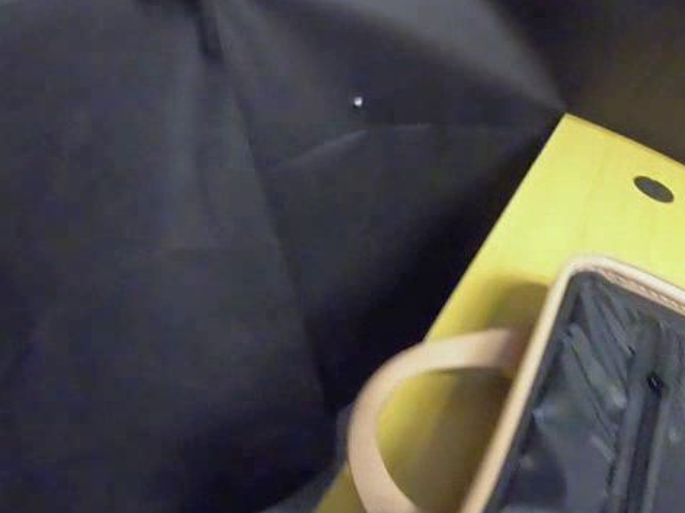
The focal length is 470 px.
How far from the camera would you say the table at x=627, y=241 is? (Unit: centimetres) Tell me briefly.
Answer: Close to 40.9 centimetres.
If I'm looking through this camera, how far away is the suitcase at x=627, y=474? (Unit: centimetres) Tell me briefly.
Answer: Roughly 18.3 centimetres.
i need the depth for the point at x=460, y=38
(Unit: centimetres) Tell me briefly.
Answer: It's roughly 48.5 centimetres from the lens.
What's the z-distance of the point at x=151, y=257 from the camera? (Unit: centimetres) Tell me briefly.
Answer: I'd estimate 41.9 centimetres.
In this picture, how far from the camera is the point at x=566, y=163? (Unit: centimetres) Tell me briefly.
Answer: 51.2 centimetres or so.
Which one's nearer, the point at x=137, y=311 or the point at x=560, y=388? Tell me briefly.
Answer: The point at x=560, y=388, it seems.
The point at x=217, y=31 and the point at x=502, y=436: which of them is farther from the lens? Tell me briefly.
Answer: The point at x=217, y=31, by depth.
